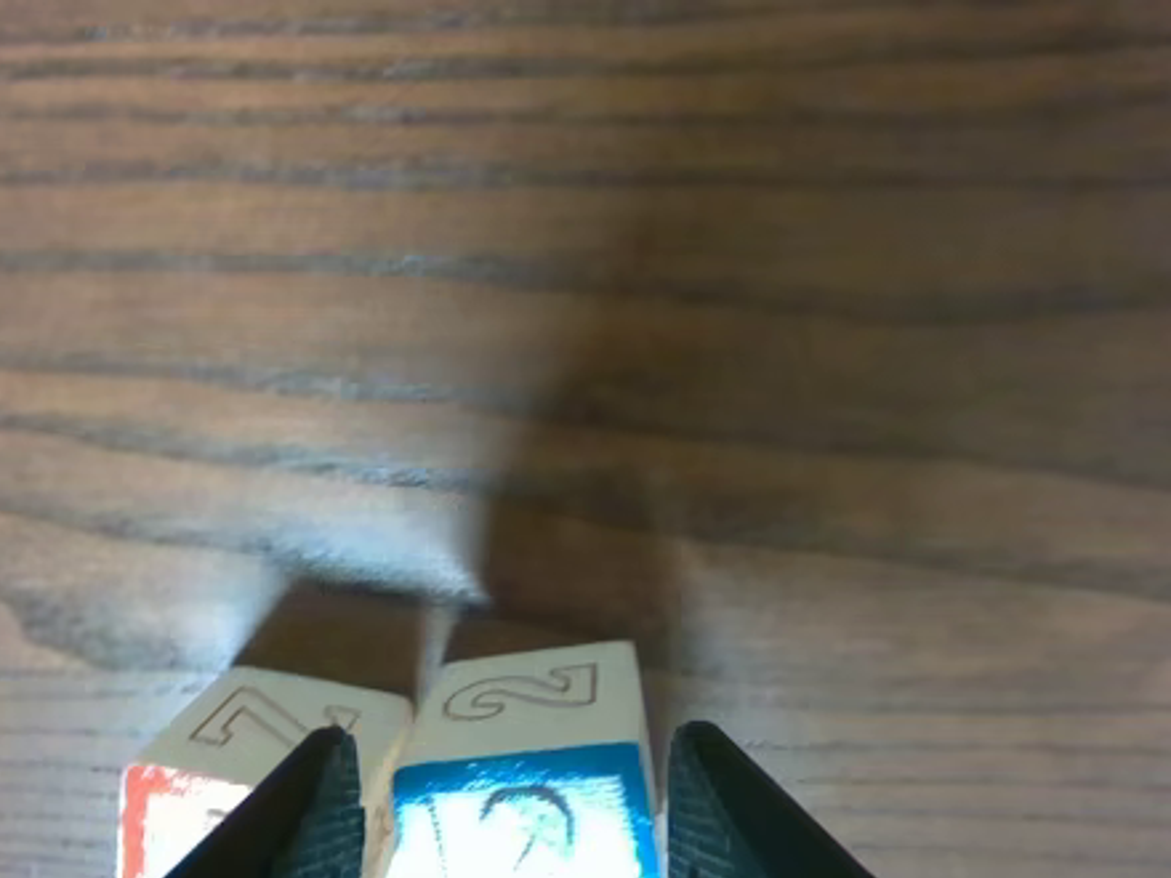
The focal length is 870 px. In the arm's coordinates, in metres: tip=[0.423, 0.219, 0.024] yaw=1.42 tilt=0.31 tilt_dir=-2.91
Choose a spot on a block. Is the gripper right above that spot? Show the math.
Block: pixel (525, 876)
Going straight down, the gripper lands at: (506, 773)
Gap right in the picture ≈ 0.003 m
Gap up in the picture ≈ -0.012 m
Picture right, in the arm's axes = (cos(yaw), sin(yaw)) = (cos(1.42), sin(1.42)) = (0.150, 0.989)
Picture up, in the arm's axes = (-sin(yaw), cos(yaw)) = (-0.989, 0.150)
Move = gap right × picture right + gap up × picture up = 0.003 × (0.150, 0.989) + (-0.012) × (-0.989, 0.150) = (0.012, 0.001) m
Goal = tip + move = (0.423, 0.219) + (0.012, 0.001) = (0.435, 0.220) m
Length of the move = √(0.012² + 0.001²) = 0.012 m
Lined up (within 0.02 m)? 0.012 < 0.02, so yes
